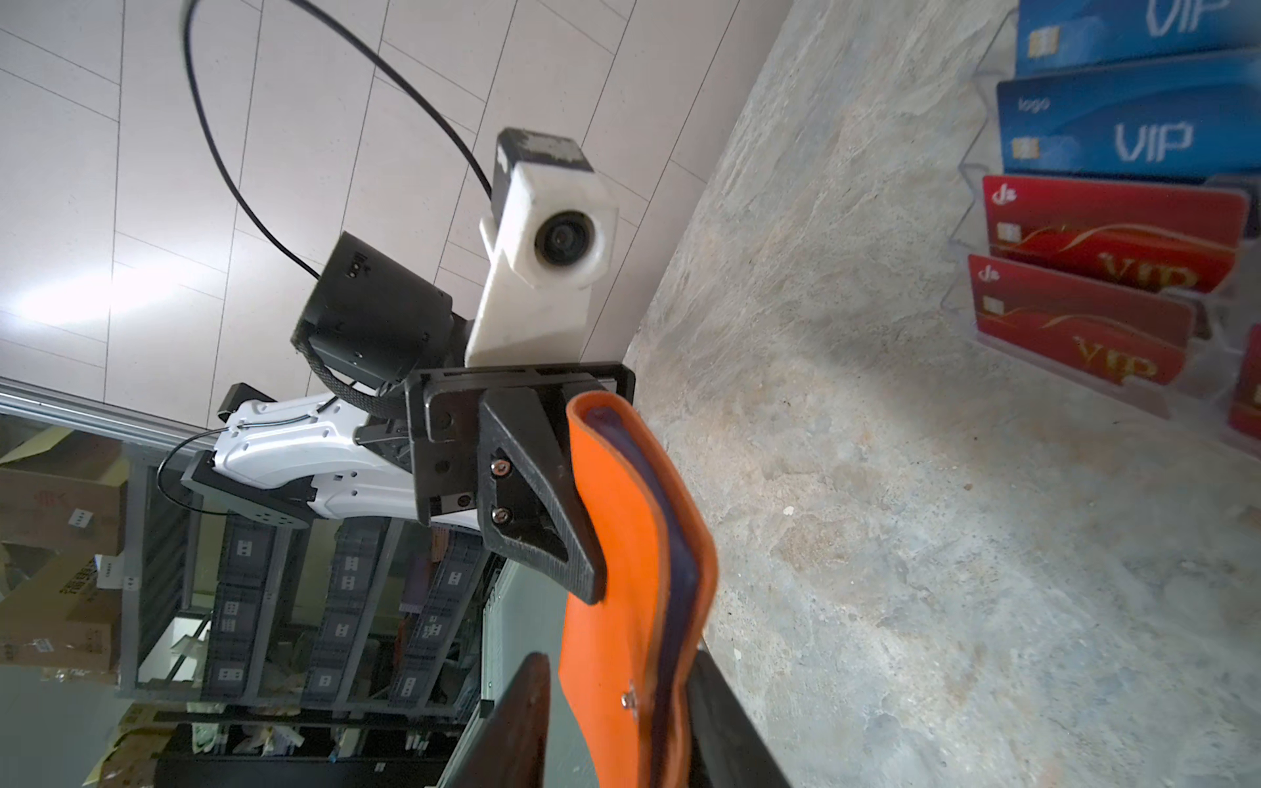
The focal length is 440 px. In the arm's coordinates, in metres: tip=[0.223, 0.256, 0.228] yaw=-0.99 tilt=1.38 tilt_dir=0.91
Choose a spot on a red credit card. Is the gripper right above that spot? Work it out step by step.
Red credit card: at (1131, 250)
Going straight down, the gripper lands at: (643, 684)
Error right in the picture ≈ 0.119 m
Error up in the picture ≈ 0.130 m
Picture right, in the arm's axes = (cos(yaw), sin(yaw)) = (cos(-0.99), sin(-0.99)) = (0.549, -0.836)
Picture up, in the arm's axes = (-sin(yaw), cos(yaw)) = (0.836, 0.549)
Move = error right · picture right + error up · picture up = 0.119 · (0.549, -0.836) + 0.130 · (0.836, 0.549) = (0.174, -0.028) m
Goal = tip + move = (0.223, 0.256) + (0.174, -0.028) = (0.397, 0.228) m
Length of the move = √(0.174² + (-0.028)²) = 0.176 m
Lined up (within 0.02 m)? 0.176 ≥ 0.02, so no
